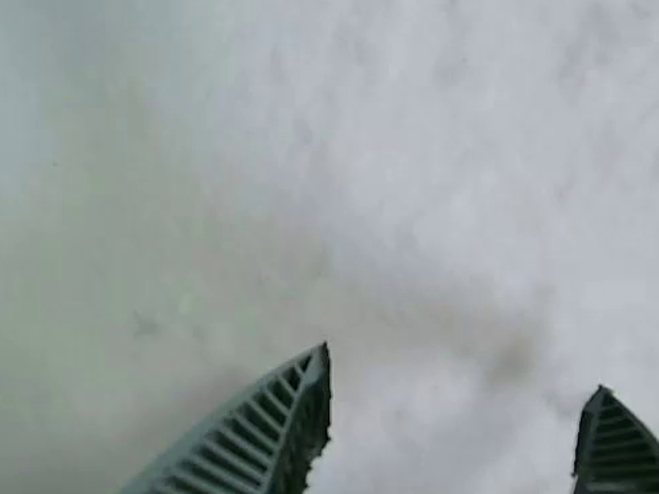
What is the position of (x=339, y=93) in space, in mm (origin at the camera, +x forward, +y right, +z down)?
(144, 2, -36)

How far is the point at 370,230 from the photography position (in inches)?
5.64

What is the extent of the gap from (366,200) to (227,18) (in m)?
0.055

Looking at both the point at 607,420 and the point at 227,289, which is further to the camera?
the point at 227,289

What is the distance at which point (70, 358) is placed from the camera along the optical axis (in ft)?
0.517

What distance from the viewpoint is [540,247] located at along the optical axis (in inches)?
5.38

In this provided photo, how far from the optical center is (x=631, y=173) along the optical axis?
0.133 m

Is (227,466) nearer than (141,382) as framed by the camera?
Yes

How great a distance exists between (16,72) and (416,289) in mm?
113

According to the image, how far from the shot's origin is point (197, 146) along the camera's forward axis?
0.150 meters

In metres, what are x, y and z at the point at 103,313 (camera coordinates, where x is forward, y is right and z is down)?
(0.156, -0.056, 0.017)

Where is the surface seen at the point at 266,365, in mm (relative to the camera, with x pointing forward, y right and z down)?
(148, -15, 28)

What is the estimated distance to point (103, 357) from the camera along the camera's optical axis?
15.6 centimetres

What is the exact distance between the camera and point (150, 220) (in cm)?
15.3

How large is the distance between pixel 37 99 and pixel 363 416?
0.112 metres

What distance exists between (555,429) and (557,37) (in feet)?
0.288

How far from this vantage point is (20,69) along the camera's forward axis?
0.514 ft

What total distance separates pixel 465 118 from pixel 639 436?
0.075 m

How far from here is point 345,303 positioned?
145mm

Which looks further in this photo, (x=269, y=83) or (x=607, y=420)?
(x=269, y=83)
